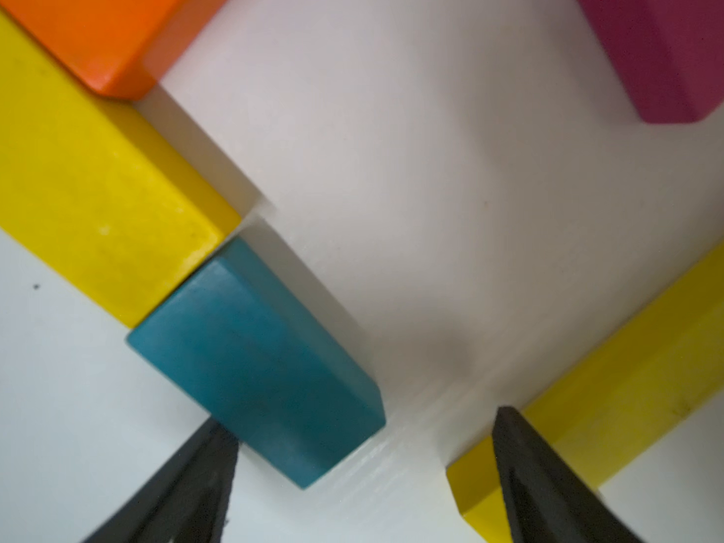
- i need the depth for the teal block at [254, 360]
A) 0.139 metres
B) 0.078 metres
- B) 0.078 metres
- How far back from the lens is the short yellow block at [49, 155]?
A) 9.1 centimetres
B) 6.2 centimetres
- B) 6.2 centimetres
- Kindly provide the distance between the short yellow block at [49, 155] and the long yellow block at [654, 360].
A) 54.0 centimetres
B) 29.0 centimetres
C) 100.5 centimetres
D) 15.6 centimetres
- D) 15.6 centimetres
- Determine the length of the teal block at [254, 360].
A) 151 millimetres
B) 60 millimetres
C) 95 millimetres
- B) 60 millimetres
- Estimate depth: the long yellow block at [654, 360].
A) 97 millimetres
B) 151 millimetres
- A) 97 millimetres
